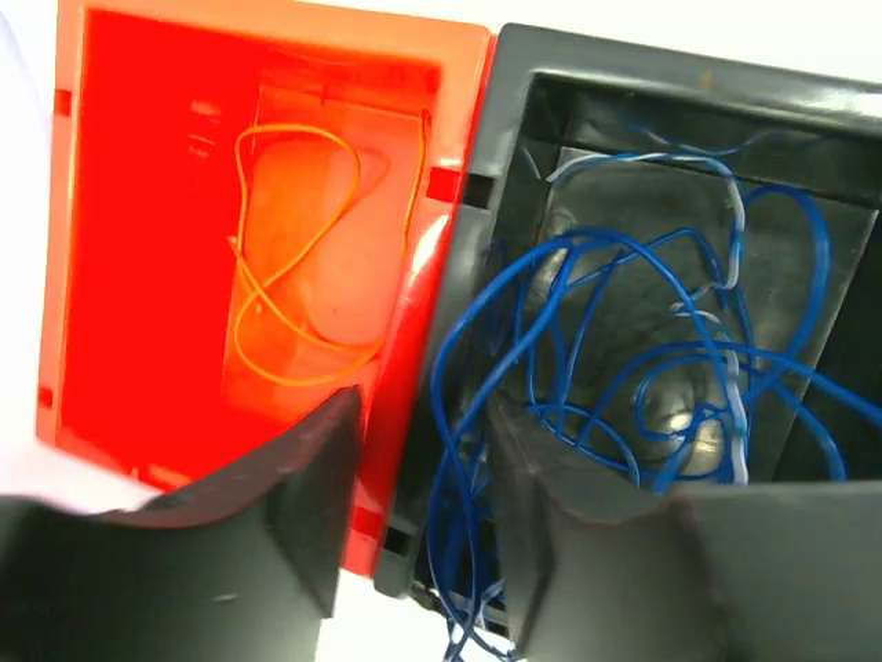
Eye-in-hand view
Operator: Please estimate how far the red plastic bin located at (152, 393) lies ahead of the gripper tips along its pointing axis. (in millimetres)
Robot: 27
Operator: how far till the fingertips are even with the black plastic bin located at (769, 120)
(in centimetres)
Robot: 1.6
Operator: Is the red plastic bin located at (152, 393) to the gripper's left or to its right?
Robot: left
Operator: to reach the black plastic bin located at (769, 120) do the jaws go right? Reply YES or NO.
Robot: YES
